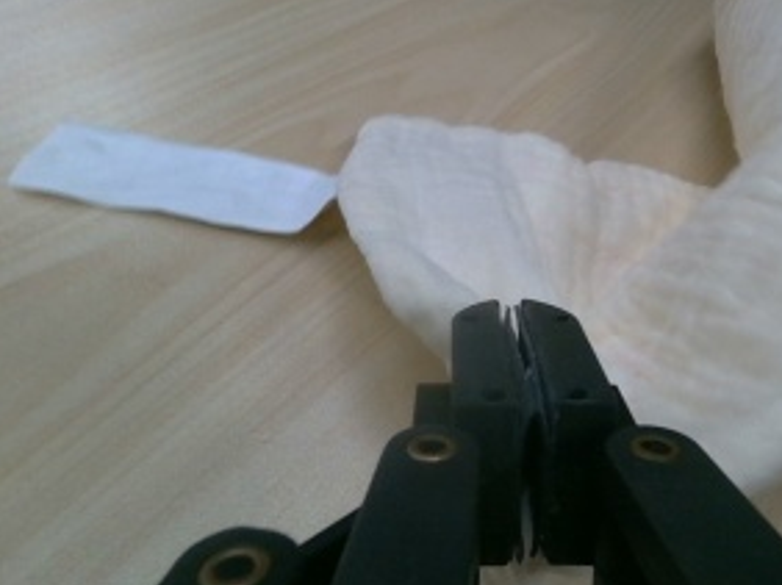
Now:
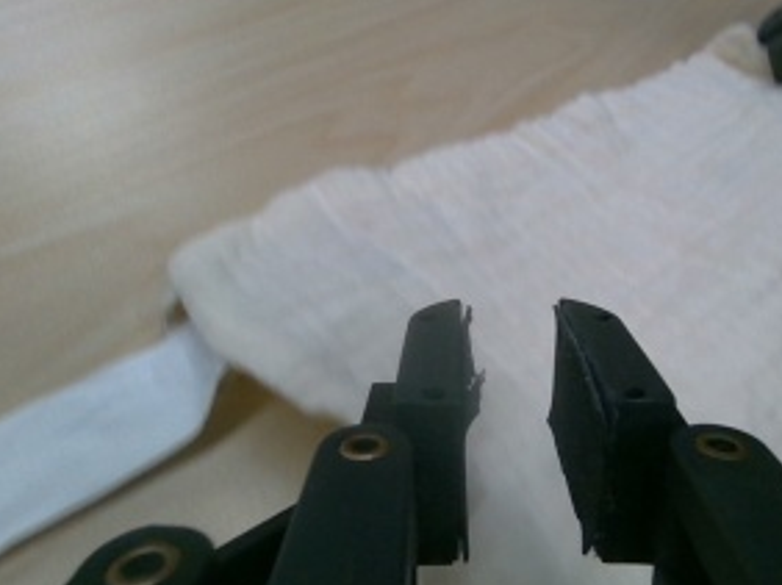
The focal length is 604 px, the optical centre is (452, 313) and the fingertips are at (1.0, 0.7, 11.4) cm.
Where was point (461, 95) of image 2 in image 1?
[465, 92]
